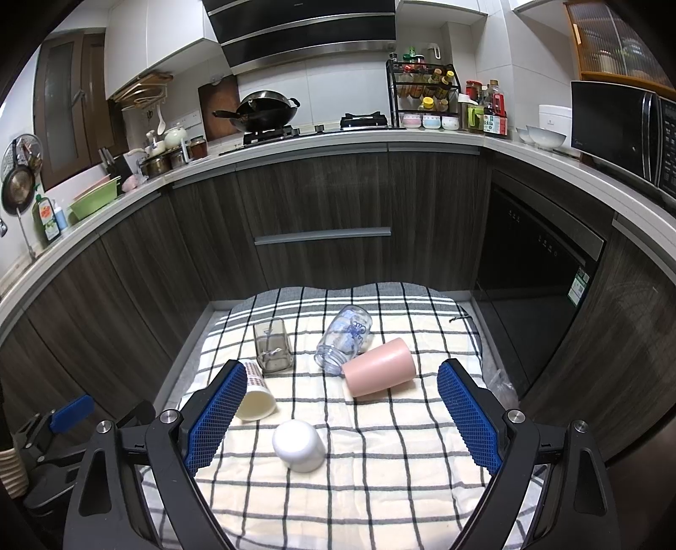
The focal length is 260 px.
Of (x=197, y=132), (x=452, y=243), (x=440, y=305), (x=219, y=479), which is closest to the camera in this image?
(x=219, y=479)

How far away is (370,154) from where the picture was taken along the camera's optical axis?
2.781 feet

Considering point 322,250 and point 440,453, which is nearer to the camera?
point 440,453

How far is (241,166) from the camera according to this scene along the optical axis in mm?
891

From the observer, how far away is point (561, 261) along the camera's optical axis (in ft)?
1.574

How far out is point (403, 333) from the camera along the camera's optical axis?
515 millimetres

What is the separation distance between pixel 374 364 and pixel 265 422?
0.205 m

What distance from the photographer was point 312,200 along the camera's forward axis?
38.52 inches

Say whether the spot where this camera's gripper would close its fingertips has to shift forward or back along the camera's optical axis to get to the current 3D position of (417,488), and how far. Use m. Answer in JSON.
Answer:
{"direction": "forward", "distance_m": 0.142}

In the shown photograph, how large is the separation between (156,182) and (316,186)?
713 mm

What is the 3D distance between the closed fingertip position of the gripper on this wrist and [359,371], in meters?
0.273

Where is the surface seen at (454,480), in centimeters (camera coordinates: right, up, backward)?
(15.7, -26.3, -26.8)

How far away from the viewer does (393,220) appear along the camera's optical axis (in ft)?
3.288

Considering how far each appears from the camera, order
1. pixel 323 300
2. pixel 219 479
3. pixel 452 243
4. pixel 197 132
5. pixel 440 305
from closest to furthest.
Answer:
pixel 219 479
pixel 440 305
pixel 323 300
pixel 452 243
pixel 197 132

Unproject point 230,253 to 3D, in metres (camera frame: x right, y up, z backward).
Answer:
(-0.526, 0.179, -1.147)

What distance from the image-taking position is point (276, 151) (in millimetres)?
841

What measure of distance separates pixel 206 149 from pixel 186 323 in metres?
1.016

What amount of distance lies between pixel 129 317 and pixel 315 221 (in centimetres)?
84.6

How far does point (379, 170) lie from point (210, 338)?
0.784 meters

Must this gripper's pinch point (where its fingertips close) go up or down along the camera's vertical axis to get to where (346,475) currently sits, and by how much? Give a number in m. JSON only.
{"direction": "down", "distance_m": 0.222}

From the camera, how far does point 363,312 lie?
480 millimetres

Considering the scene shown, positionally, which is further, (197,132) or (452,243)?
(197,132)

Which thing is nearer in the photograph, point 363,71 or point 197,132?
point 363,71

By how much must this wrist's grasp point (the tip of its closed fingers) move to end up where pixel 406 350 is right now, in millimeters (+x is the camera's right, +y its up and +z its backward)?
(98, -55, -258)

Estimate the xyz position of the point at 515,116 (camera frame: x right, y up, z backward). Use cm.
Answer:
(68.6, 68.8, -68.7)

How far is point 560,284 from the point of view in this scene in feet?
1.619

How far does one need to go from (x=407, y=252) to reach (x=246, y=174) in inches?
29.22
